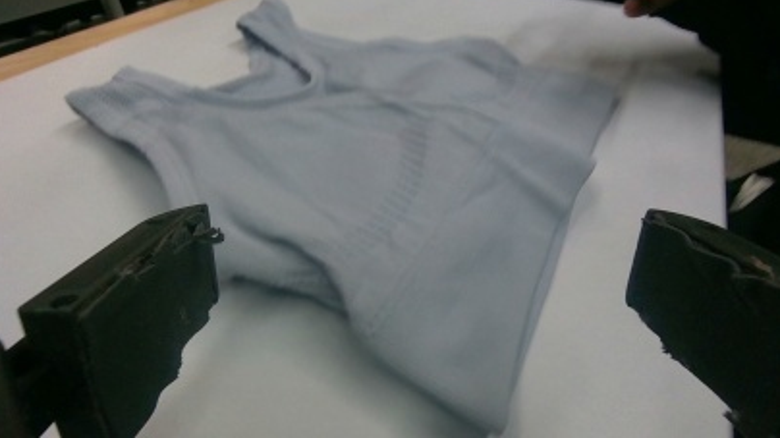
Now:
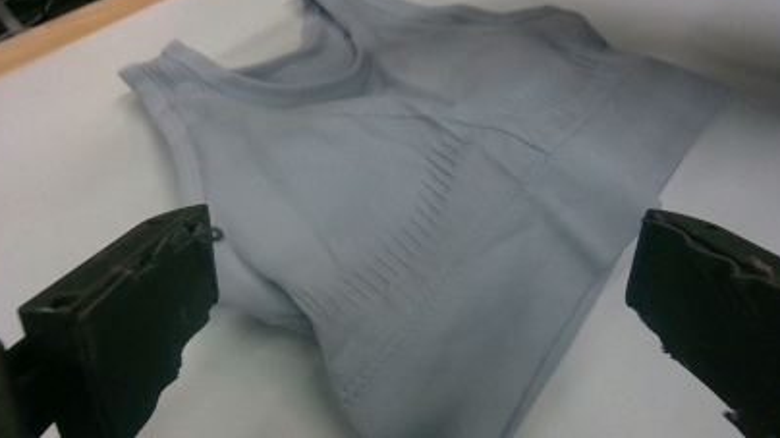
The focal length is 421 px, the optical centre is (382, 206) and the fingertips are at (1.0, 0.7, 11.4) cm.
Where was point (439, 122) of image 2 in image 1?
[404, 107]
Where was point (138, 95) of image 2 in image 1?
[85, 119]
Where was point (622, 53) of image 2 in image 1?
[532, 66]
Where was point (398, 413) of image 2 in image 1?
[425, 339]
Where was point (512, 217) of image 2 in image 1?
[483, 174]
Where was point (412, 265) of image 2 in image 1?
[407, 216]
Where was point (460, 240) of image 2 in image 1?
[444, 194]
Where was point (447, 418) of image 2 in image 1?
[467, 342]
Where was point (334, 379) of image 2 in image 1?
[357, 317]
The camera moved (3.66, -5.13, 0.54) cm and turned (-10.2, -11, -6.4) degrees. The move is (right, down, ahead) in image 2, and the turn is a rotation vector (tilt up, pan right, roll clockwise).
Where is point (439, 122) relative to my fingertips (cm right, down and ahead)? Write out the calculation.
In image 1: (404, 107)
Lens distortion: small
Corrected for the turn = (404, 107) rotated by (10.2, 11, 6.4) degrees = (508, 27)
Shift in y = 27 - 122 = -95 px
Pixels from centre = 27 - 206 = -179 px
Depth = (focal length * move down - pixels from centre * move ahead) / shift = (421 * (-5.13) - (-179) * 0.54) / (-95) = (-2159.73 - (-96.66)) / (-95) = -2063.07 / (-95) = 21.7 cm
Right of the camera = (x - centre x) * depth / focal length = (439 - 382) * 21.7 / 421 = 2.9 cm
Down from the camera = (y - centre y) * depth / focal length = (122 - 206) * 21.7 / 421 = -4.3 cm
From the fingertips = (right, down, depth) - fingertips = (2.9, -4.3, 21.7) - (1.0, 0.7, 11.4) = (1.9, -5.0, 10.3) cm
If I closed now, would that point be between the fingertips? no
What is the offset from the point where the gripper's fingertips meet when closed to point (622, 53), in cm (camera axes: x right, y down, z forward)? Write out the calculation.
In image 1: (532, 66)
Lens distortion: small
Corrected for the turn = (532, 66) rotated by (10.2, 11, 6.4) degrees = (672, -17)
Shift in y = -17 - 53 = -70 px
Pixels from centre = -17 - 206 = -223 px
Depth = (focal length * move down - pixels from centre * move ahead) / shift = (421 * (-5.13) - (-223) * 0.54) / (-70) = (-2159.73 - (-120.42)) / (-70) = -2039.31 / (-70) = 29.1 cm
Right of the camera ~ 16.8 cm
Down from the camera ~ -10.8 cm
From the fingertips = (right, down, depth) - fingertips = (16.8, -10.8, 29.1) - (1.0, 0.7, 11.4) = (15.8, -11.5, 17.7) cm
If I closed now, would that point be between the fingertips? no
